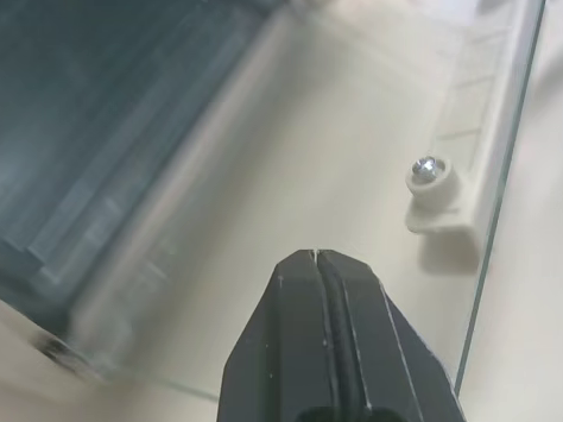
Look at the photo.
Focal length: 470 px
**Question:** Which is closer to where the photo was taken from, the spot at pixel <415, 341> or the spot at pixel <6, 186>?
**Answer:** The spot at pixel <415, 341> is closer.

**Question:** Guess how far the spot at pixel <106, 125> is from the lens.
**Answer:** It's 27 cm away.

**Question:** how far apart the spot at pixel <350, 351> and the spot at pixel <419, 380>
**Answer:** Best guess: 1 cm.

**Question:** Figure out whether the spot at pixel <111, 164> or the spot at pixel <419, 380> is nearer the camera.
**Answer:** The nearer one is the spot at pixel <419, 380>.

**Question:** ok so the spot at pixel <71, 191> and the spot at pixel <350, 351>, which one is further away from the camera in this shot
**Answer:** The spot at pixel <71, 191> is further.

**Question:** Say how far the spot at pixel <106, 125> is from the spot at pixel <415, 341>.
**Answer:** Around 24 cm.

